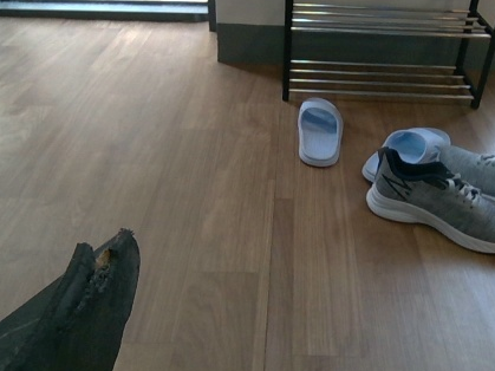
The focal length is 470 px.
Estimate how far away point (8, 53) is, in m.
1.471
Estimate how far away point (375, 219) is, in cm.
83.5
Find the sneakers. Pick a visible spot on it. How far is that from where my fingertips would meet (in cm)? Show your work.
Where the fingertips would meet: pixel (324, 246), depth ≈ 10.2 cm
Sneakers: pixel (447, 204), depth ≈ 76.6 cm
Forward = object depth − fingertip depth = 76.6 − 10.2 = 66.4 cm
Right of the fingertips ≈ 25.8 cm
Down from the fingertips ≈ 7.2 cm
Straight-line distance = √(forward² + right² + down²) = √(66.4² + 25.8² + 7.2²) = 71.6 cm
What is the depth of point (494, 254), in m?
0.769
